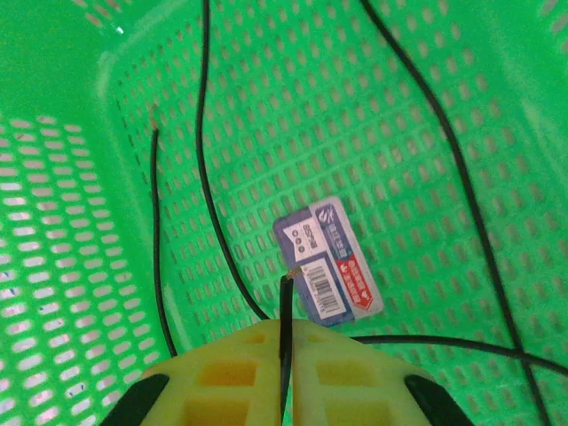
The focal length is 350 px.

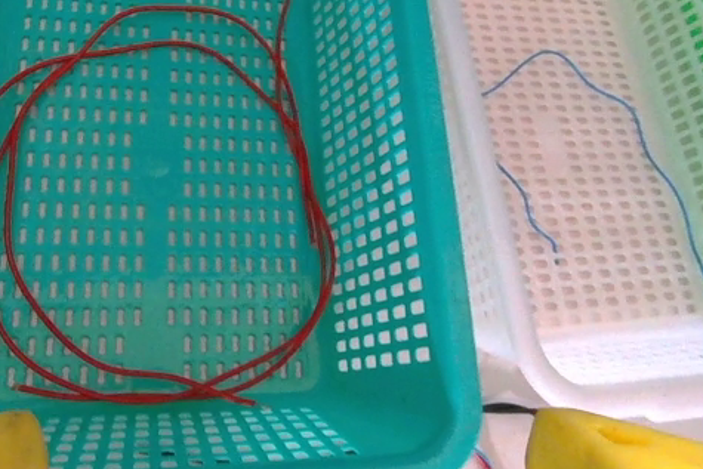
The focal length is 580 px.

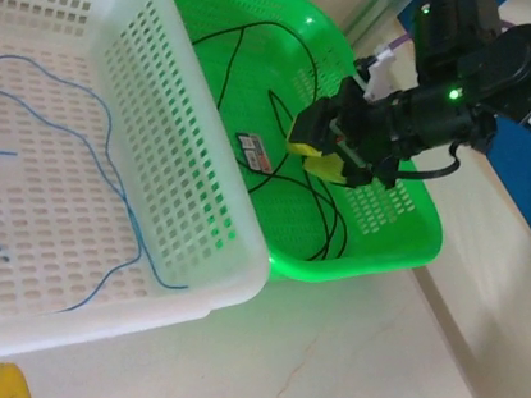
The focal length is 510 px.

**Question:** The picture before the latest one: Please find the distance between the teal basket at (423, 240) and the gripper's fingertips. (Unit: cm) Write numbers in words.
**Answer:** nineteen centimetres

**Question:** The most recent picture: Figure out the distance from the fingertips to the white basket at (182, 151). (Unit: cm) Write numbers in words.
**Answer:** thirty-three centimetres

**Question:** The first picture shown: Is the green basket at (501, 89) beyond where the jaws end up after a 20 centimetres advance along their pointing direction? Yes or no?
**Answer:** no

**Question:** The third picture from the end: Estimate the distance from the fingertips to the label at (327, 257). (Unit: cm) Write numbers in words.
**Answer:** seven centimetres

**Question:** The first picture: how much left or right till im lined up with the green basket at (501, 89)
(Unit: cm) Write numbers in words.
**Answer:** right by eight centimetres

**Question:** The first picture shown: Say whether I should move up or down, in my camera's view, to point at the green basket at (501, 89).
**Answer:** up

